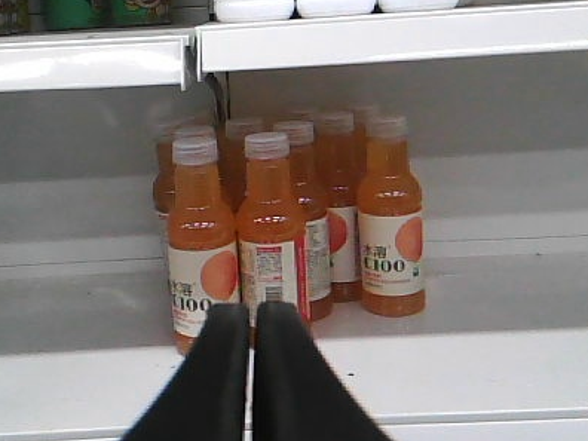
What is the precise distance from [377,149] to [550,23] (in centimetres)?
25.3

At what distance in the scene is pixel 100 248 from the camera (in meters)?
0.88

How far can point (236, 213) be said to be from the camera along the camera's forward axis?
66.5cm

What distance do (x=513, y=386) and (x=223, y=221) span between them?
27.2 centimetres

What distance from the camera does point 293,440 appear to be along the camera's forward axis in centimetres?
7.9

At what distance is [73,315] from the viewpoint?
0.77 meters

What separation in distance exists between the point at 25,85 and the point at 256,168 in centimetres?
22.5

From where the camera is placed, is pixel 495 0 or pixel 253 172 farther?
pixel 495 0

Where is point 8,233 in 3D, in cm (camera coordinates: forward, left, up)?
(86.7, 34.3, -1.7)

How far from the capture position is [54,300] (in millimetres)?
809

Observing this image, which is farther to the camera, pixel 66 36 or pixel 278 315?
pixel 66 36

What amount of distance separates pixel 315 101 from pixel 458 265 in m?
0.25

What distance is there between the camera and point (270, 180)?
2.111 ft

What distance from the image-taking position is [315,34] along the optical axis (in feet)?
1.55

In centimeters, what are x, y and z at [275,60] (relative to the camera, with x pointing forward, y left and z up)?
(47.4, 1.2, 10.5)

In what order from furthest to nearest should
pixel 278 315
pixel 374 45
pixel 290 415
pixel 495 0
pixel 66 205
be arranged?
pixel 66 205 → pixel 495 0 → pixel 374 45 → pixel 278 315 → pixel 290 415

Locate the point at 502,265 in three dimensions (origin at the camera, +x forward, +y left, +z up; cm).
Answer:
(86.1, -23.7, -5.0)

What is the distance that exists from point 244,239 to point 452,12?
0.27m

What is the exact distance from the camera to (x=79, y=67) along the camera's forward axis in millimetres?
476

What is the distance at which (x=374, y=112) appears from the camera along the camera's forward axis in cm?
76.2

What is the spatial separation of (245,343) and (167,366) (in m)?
0.58

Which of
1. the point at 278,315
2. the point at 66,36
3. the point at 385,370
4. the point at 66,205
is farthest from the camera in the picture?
the point at 66,205

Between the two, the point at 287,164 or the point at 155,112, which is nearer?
the point at 287,164
